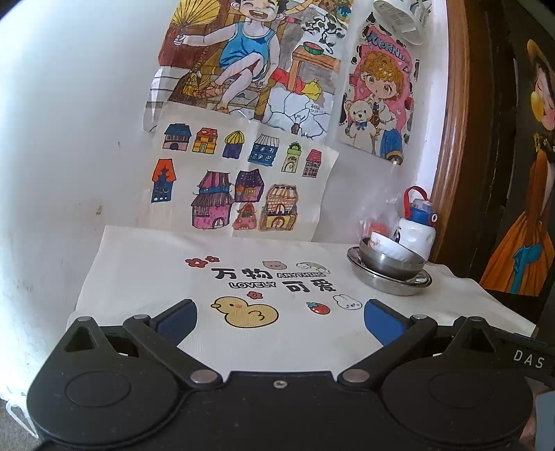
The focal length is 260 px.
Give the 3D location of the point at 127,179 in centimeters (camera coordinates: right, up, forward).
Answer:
(-27.0, 10.5, 39.4)

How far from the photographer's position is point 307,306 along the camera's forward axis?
1.026 ft

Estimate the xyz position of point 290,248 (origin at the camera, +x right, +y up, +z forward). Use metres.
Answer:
(0.022, -0.018, 0.518)

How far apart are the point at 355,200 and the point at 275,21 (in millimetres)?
463

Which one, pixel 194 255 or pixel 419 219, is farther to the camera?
pixel 419 219

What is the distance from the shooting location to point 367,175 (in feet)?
2.032

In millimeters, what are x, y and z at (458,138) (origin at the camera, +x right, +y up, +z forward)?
(500, 282, 563)

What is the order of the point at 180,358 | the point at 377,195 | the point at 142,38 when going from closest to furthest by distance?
the point at 180,358 → the point at 142,38 → the point at 377,195

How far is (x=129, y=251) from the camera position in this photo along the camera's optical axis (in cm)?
33.6

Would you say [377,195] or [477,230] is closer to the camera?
[377,195]

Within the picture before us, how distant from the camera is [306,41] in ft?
1.421

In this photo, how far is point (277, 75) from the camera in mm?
442

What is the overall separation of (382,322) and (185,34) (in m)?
0.509

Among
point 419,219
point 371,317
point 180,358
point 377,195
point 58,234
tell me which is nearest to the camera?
point 180,358

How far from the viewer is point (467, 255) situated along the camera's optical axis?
2.387 feet

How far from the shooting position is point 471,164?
0.597 meters

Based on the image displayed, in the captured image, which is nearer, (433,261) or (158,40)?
(158,40)

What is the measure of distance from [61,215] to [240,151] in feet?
1.209

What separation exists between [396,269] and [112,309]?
39.5 centimetres

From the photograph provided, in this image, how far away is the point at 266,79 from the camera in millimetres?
435

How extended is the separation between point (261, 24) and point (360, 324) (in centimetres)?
54.9

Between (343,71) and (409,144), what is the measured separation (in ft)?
0.979

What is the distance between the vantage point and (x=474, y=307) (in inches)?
15.09
